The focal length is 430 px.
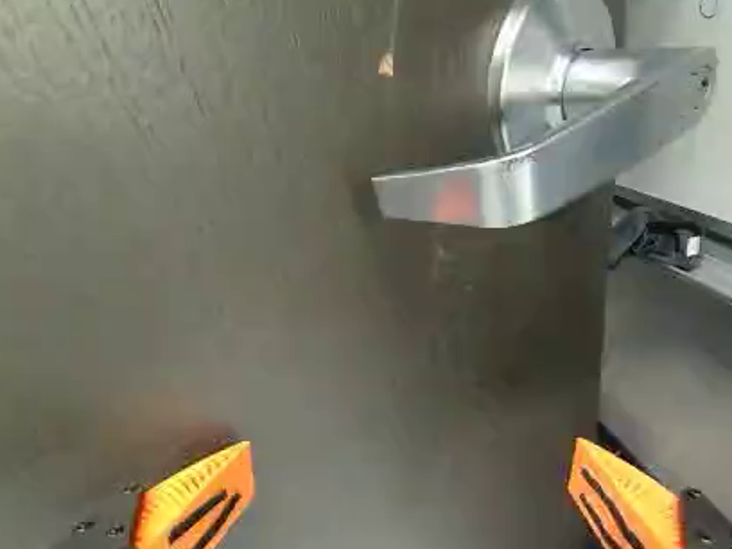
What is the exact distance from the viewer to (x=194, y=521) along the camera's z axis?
13.7 cm

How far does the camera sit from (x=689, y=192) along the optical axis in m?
0.634

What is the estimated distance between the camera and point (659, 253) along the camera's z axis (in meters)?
0.654

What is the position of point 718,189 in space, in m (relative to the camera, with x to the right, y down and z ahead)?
(0.491, -0.119, 0.589)

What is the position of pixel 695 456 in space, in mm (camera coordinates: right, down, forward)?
(707, 385, 814)

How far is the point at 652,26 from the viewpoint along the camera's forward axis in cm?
63.1

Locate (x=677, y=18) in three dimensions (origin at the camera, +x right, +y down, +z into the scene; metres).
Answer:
(0.407, -0.331, 0.590)

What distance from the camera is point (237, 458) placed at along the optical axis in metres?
0.161

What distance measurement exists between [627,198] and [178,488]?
0.824 metres

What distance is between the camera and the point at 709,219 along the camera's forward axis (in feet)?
2.004

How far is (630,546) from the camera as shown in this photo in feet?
0.385

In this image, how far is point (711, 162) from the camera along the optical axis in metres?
0.591

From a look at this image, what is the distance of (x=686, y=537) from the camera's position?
103 mm
